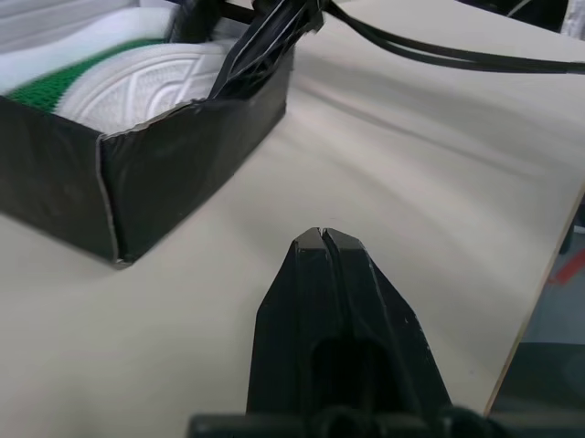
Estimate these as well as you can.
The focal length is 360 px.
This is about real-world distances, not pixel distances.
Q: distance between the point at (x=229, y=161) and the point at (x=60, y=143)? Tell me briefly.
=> Just about 92mm.
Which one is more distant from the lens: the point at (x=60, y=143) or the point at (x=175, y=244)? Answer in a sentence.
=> That would be the point at (x=175, y=244).
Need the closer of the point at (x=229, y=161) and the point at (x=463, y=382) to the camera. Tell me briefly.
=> Going with the point at (x=463, y=382).
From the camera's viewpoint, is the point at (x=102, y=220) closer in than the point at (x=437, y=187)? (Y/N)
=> Y
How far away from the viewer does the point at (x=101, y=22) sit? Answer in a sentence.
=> It's 209mm away.
